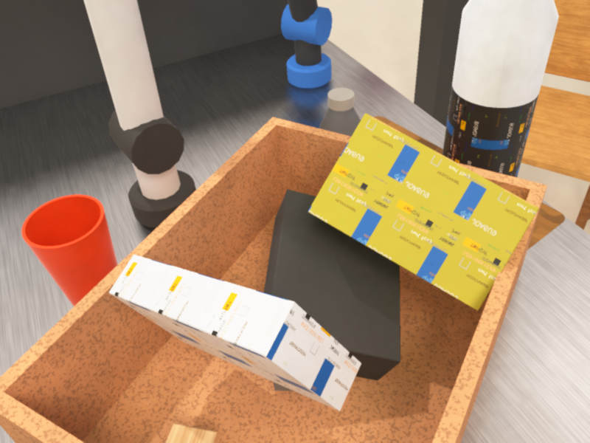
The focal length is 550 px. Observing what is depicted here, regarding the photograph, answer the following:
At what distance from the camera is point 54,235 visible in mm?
567

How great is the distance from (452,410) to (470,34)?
353 mm

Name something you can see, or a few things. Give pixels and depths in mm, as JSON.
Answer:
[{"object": "cup", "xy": [76, 256], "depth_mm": 517}, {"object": "box", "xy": [422, 211], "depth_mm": 446}]

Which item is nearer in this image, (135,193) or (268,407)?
(268,407)

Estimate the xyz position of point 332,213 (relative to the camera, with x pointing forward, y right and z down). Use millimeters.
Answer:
(455, 32, -7)

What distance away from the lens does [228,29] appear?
3.396ft

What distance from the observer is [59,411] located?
442 millimetres

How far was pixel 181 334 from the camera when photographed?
440 mm

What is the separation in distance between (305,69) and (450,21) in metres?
1.421

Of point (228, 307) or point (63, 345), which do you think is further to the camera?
point (63, 345)

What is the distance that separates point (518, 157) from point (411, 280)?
0.181 meters

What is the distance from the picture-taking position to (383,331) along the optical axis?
1.550ft

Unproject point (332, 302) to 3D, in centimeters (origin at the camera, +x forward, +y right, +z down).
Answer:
(47.5, 3.2, 7.0)

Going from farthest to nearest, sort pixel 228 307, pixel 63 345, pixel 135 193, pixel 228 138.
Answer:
pixel 228 138
pixel 135 193
pixel 63 345
pixel 228 307

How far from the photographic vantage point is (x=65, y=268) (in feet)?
1.719

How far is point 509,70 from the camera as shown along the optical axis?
20.58 inches

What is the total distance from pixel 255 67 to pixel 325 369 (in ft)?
2.434

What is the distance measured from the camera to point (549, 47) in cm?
52.6
